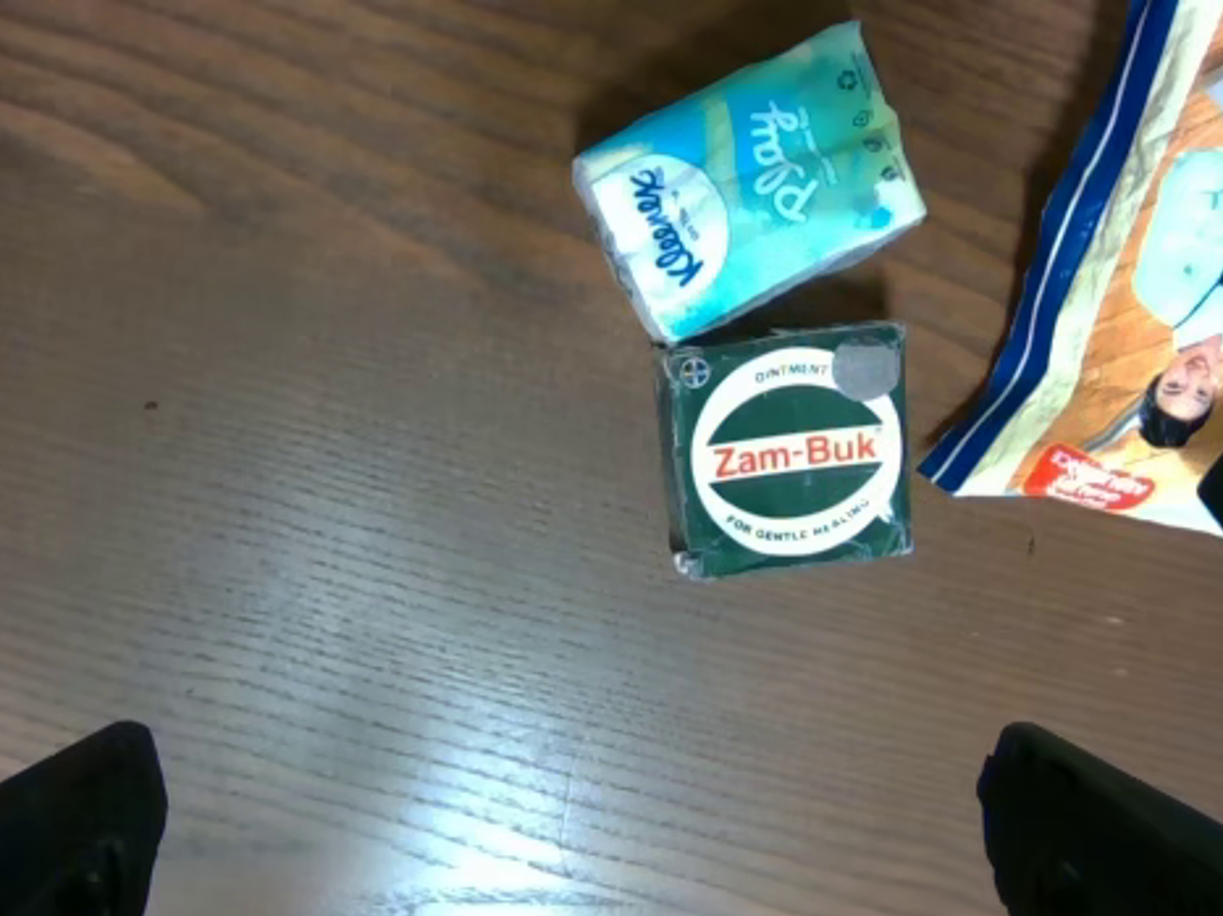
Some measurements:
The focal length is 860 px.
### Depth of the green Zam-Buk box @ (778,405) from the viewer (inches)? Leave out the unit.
8.7

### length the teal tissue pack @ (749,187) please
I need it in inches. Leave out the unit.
3.0

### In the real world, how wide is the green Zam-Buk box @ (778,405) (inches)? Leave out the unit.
2.5

